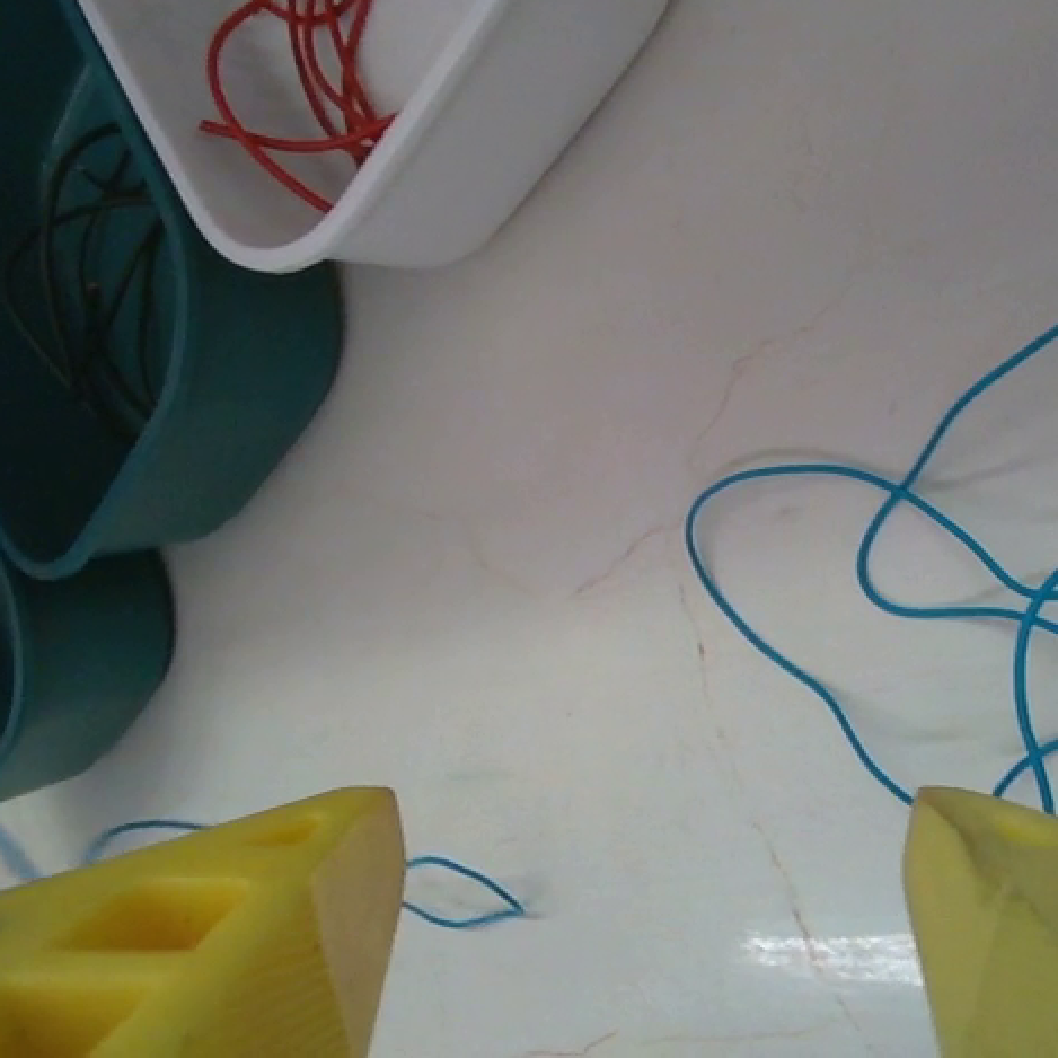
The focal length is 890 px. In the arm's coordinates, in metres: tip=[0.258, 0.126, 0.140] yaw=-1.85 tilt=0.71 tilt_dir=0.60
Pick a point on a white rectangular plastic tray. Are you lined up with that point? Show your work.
White rectangular plastic tray: at (495, 66)
Going straight down, the gripper lands at: (962, 649)
Error right in the image ≈ -0.092 m
Error up in the image ≈ 0.132 m
Image right, in the arm's axes = (cos(yaw), sin(yaw)) = (cos(-1.85), sin(-1.85)) = (-0.276, -0.961)
Image up, in the arm's axes = (-sin(yaw), cos(yaw)) = (0.961, -0.276)
Move = error right × image right + error up × image up = -0.092 × (-0.276, -0.961) + 0.132 × (0.961, -0.276) = (0.152, 0.052) m
Goal = tip + move = (0.258, 0.126) + (0.152, 0.052) = (0.410, 0.178) m
Distance to move = √(0.152² + 0.052²) = 0.161 m
Lined up (within 0.02 m)? 0.161 ≥ 0.02, so no
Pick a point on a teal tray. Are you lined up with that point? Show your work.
Teal tray: at (249, 346)
Going straight down, the gripper lands at: (962, 649)
Error right in the image ≈ -0.205 m
Error up in the image ≈ 0.079 m
Image right, in the arm's axes = (cos(yaw), sin(yaw)) = (cos(-1.85), sin(-1.85)) = (-0.276, -0.961)
Image up, in the arm's axes = (-sin(yaw), cos(yaw)) = (0.961, -0.276)
Move = error right × image right + error up × image up = -0.205 × (-0.276, -0.961) + 0.079 × (0.961, -0.276) = (0.132, 0.175) m
Goal = tip + move = (0.258, 0.126) + (0.132, 0.175) = (0.390, 0.301) m
Distance to move = √(0.132² + 0.175²) = 0.219 m
Lined up (within 0.02 m)? 0.219 ≥ 0.02, so no
